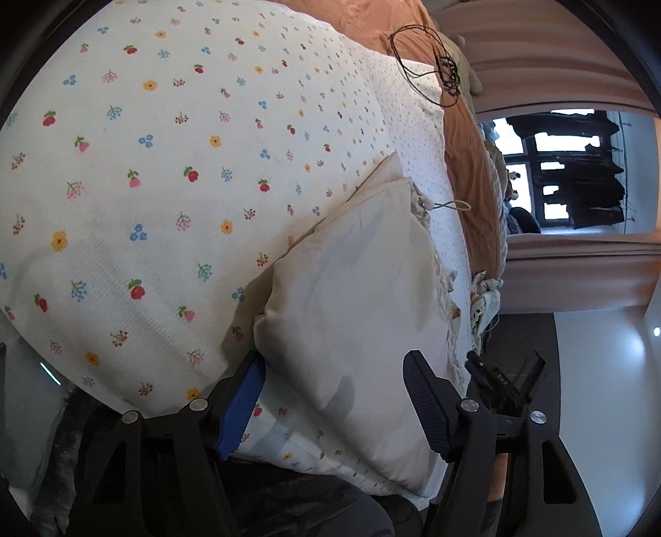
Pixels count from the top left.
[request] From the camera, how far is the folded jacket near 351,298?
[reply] Looks like 179mm.
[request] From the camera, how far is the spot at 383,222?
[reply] Looks like 214mm.
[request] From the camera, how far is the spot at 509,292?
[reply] Looks like 1783mm.
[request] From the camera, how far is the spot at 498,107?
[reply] Looks like 979mm.
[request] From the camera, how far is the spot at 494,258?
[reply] Looks like 999mm.
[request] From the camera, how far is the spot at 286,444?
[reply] Looks like 134mm.
